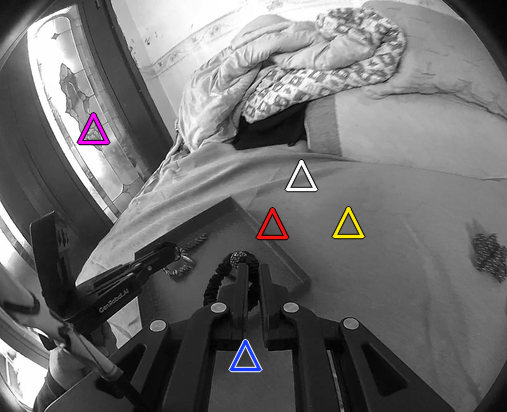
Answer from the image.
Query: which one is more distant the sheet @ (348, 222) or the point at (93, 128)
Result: point at (93, 128)
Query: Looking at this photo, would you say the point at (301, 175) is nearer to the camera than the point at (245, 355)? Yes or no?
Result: No.
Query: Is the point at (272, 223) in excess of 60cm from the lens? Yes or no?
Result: No.
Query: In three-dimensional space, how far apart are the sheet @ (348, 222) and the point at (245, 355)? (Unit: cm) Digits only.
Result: 25.7
